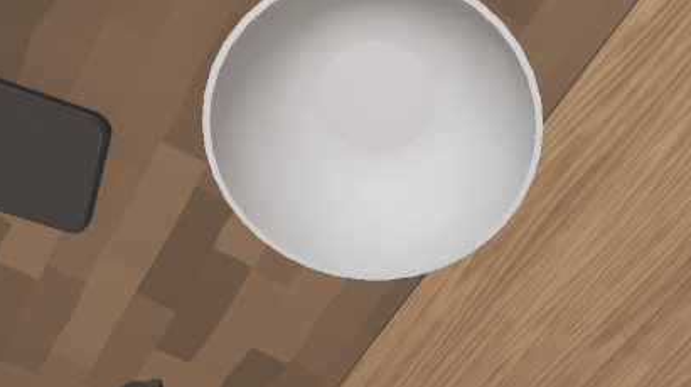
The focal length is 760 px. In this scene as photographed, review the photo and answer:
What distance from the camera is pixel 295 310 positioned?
1.428ft

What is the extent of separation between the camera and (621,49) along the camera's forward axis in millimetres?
1037

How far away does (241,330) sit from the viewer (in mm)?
444

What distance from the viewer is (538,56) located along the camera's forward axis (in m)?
0.358

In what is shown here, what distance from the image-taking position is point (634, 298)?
1225 millimetres

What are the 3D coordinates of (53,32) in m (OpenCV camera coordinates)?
(-0.134, -0.074, 0.370)

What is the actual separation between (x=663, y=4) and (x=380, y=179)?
0.784 meters

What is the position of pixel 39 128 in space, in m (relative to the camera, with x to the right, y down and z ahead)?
(-0.146, -0.031, 0.384)

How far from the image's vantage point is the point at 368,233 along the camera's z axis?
14.79 inches

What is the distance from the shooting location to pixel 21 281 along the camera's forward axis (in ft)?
1.431

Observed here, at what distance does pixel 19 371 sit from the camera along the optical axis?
0.466 m

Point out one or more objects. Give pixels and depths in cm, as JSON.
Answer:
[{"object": "bowl", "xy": [373, 121], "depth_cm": 37.5}]
